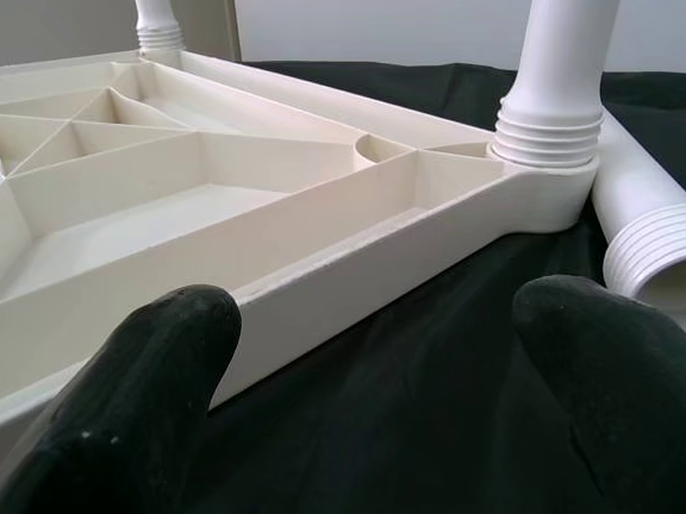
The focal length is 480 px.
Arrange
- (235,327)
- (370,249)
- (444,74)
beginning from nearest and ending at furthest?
(235,327), (370,249), (444,74)

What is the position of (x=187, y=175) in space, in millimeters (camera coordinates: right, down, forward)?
(-85, -45, 262)

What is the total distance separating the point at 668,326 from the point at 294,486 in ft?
0.296

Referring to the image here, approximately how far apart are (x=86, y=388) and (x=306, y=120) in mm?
237

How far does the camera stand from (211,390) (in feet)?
0.275

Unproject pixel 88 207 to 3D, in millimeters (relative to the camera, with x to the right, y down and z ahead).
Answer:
(-124, -24, 233)

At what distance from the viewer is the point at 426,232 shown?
0.173 m

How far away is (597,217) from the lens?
0.747 feet

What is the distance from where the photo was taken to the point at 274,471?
4.87 inches

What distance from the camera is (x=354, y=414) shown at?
140mm

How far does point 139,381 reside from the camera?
6.4 centimetres

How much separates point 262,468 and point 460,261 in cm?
11.9

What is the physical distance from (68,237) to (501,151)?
0.668 ft

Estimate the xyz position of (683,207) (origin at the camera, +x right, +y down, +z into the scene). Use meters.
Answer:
(0.111, -0.016, 0.157)

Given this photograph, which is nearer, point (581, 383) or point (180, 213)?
point (581, 383)

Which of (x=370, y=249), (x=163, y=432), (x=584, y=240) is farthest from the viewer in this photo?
(x=584, y=240)

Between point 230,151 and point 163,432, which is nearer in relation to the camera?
point 163,432

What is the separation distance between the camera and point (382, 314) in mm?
178

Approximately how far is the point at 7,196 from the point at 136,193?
0.184 feet

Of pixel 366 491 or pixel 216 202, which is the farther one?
pixel 216 202

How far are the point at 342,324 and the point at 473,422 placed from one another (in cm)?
5.3

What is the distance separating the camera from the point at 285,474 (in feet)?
0.404

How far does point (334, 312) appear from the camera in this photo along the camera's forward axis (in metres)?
0.157
